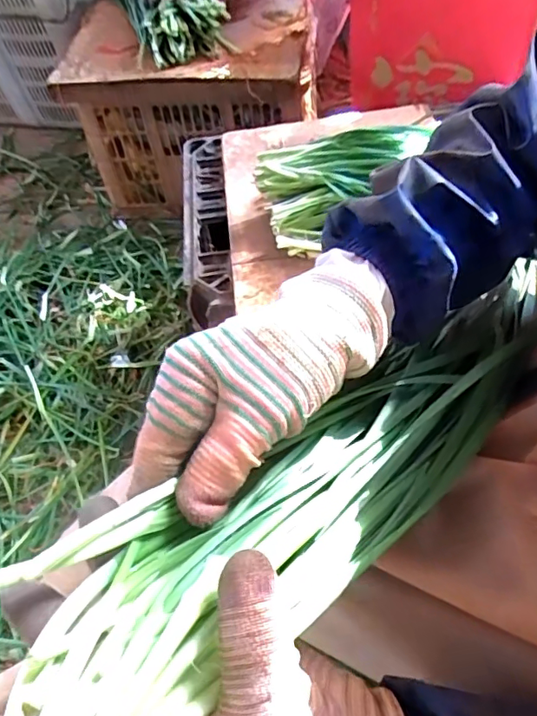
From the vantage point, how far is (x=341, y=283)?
244mm

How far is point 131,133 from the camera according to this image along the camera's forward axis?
1.004 meters

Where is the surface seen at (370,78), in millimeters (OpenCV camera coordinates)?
(171, -451, 929)

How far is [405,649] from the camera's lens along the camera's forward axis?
0.259 m

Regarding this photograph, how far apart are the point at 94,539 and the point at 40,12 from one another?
1.251m

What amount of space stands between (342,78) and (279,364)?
1.346m

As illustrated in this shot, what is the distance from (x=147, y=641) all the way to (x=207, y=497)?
2.50 inches

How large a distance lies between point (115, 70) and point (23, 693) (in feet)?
3.215

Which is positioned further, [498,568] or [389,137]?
[389,137]

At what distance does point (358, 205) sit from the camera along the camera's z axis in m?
0.261

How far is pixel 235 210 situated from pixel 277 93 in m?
0.343

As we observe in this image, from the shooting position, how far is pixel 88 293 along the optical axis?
94.3 centimetres

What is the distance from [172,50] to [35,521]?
2.541 feet

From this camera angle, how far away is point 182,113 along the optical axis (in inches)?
38.86

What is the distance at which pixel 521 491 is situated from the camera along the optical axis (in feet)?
0.931

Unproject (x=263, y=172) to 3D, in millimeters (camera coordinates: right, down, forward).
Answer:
(-6, -205, 626)

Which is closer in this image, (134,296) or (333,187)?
(333,187)

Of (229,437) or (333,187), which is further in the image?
(333,187)

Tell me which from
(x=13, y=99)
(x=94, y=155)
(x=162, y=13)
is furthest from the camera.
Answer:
(x=13, y=99)

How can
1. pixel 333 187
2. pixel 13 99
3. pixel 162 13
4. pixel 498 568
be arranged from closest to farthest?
pixel 498 568
pixel 333 187
pixel 162 13
pixel 13 99

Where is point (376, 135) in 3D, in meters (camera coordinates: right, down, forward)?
(0.123, -0.245, 0.627)

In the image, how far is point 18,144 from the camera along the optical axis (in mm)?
1307

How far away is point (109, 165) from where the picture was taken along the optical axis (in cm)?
105.5
